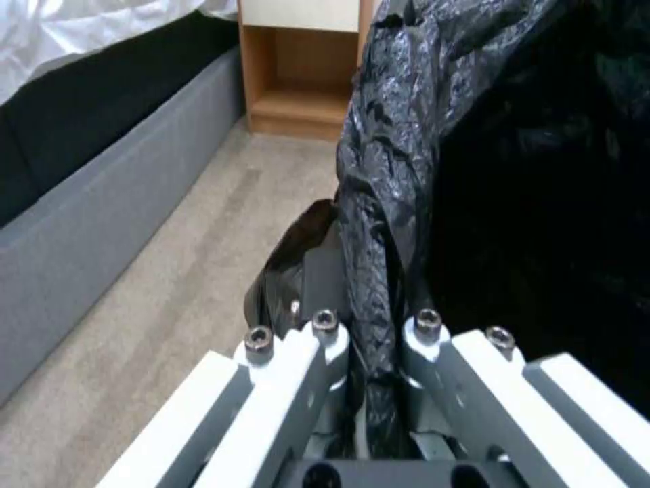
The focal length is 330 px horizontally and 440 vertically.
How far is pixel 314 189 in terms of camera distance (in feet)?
3.17

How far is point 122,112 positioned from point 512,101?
2.586 feet

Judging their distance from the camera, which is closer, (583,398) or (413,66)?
(583,398)

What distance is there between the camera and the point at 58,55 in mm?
532

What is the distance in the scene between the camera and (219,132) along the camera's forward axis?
1.10 m

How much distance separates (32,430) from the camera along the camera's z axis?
1.645ft

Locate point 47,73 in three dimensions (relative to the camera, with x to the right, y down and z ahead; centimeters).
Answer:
(-46.7, -21.2, 55.2)

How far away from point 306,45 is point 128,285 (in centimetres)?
96.5

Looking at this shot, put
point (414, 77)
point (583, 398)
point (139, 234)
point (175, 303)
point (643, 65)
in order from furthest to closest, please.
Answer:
point (139, 234), point (175, 303), point (643, 65), point (414, 77), point (583, 398)

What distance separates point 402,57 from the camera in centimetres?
11.9

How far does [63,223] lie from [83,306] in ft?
0.42

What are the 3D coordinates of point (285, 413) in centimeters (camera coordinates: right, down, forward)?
(-0.8, 2.7, 6.9)

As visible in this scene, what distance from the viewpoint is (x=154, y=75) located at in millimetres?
808

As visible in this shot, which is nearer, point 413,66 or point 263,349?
point 263,349

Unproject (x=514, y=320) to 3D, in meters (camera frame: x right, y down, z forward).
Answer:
(0.131, 0.041, 0.225)

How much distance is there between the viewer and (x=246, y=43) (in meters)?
1.08

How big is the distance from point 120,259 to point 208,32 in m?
0.61

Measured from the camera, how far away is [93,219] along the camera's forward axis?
2.097 ft

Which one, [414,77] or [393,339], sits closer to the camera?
[393,339]

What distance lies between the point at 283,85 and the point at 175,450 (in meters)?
1.36

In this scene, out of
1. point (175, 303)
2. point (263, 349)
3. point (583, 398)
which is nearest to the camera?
point (583, 398)

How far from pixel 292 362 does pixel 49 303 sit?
678 mm

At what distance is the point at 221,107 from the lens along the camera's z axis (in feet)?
3.62
